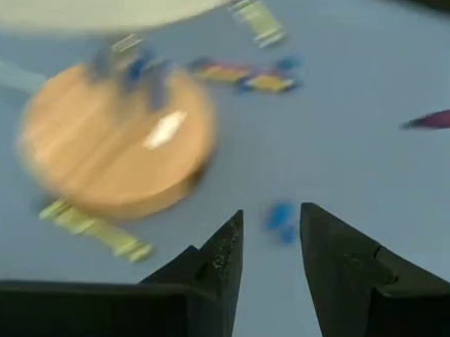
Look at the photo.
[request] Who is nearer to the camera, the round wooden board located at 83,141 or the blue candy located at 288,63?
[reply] The round wooden board sits closer.
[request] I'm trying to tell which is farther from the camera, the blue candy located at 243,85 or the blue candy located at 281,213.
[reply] It would be the blue candy located at 243,85.
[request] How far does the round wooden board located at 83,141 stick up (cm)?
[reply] I'd say 3.3 centimeters.
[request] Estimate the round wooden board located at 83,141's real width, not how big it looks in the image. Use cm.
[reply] That'd be about 13.9 centimeters.
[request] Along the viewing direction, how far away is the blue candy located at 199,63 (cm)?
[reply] Around 34.6 centimeters.
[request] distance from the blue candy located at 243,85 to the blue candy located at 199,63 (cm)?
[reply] Somewhere around 5.3 centimeters.
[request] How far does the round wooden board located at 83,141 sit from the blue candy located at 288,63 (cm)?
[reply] About 23.8 centimeters apart.
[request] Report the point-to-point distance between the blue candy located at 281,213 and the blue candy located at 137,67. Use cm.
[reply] My estimate is 16.3 centimeters.
